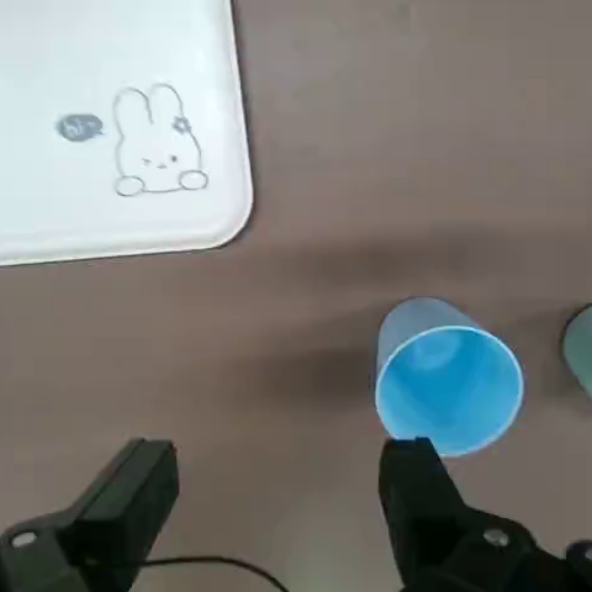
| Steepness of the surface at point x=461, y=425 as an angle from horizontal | 80 deg |
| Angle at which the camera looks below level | 73 deg |
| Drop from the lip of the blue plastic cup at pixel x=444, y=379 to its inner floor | 0.08 m |
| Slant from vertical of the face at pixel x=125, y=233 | 84 deg |
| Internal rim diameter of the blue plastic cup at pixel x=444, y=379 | 0.07 m |
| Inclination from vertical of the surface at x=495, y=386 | 8 deg |
